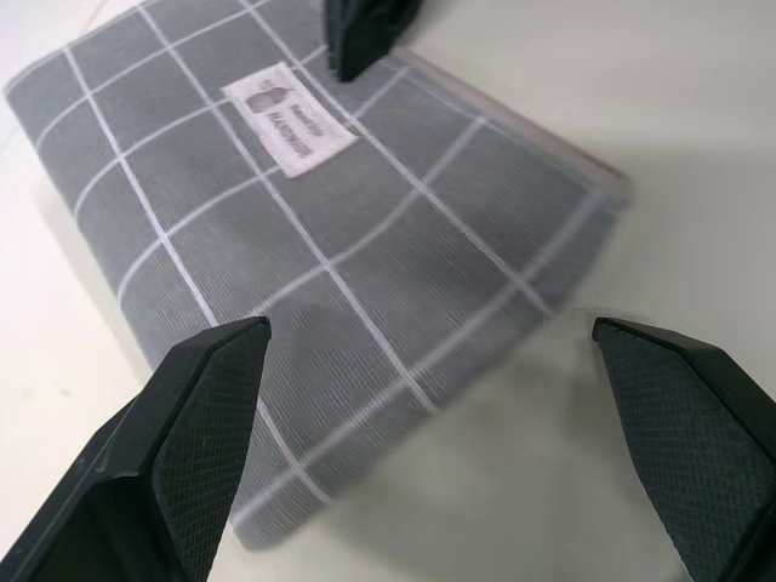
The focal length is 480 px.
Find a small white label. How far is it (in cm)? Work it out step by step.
Position in the image: (292, 124)
Opposite edges: (260, 137), (313, 97)
Size in the image = √((313 − 260)² + (137 − 97)²) = 66 px
Real size ≈ 2.2 cm
Depth = focal length × real size / size in the image = 480 × 2.2 / 66 = 16.0 cm
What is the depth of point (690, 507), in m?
0.070
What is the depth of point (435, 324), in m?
0.109
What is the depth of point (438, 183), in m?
0.125
